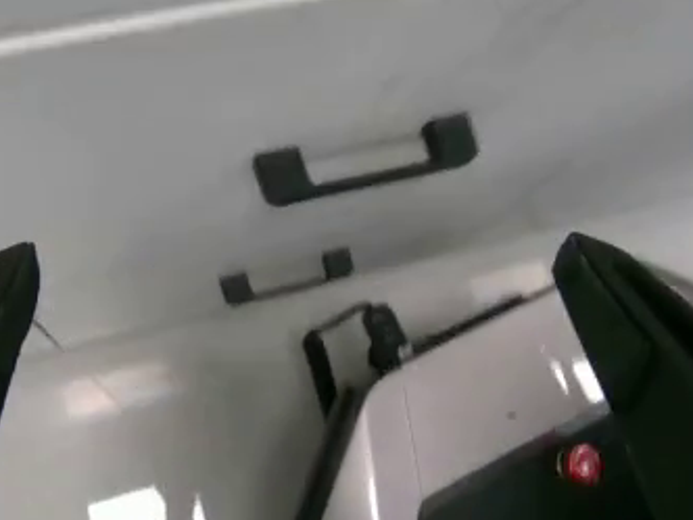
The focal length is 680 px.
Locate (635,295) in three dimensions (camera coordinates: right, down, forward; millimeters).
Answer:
(44, 6, 113)

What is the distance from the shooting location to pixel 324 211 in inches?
16.31

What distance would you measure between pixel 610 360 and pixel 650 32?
254 millimetres

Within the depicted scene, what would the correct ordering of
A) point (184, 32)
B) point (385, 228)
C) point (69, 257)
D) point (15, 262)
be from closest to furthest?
point (15, 262) < point (184, 32) < point (69, 257) < point (385, 228)

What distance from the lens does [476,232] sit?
60.1 cm

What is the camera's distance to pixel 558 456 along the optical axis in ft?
1.77

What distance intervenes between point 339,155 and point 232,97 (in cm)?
9.3

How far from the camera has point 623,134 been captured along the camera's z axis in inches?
18.12

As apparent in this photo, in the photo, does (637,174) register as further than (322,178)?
Yes

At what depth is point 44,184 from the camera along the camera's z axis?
10.36 inches

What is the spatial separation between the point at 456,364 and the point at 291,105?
1.021 ft

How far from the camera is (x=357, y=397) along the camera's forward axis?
1.699ft

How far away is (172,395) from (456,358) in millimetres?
268

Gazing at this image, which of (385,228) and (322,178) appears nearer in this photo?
(322,178)

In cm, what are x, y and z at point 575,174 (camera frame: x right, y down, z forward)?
(16.0, -6.0, 51.9)

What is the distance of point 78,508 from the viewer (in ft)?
1.92

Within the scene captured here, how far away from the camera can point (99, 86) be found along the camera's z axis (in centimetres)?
21.6

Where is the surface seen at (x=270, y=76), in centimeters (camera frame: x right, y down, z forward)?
(-2.8, -6.5, 24.7)

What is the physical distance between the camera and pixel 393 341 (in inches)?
21.65

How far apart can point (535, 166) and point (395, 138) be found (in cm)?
15.6

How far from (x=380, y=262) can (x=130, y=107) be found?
1.262 ft

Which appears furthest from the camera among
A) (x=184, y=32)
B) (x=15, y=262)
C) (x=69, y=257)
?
(x=69, y=257)

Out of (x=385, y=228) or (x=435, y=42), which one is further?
(x=385, y=228)
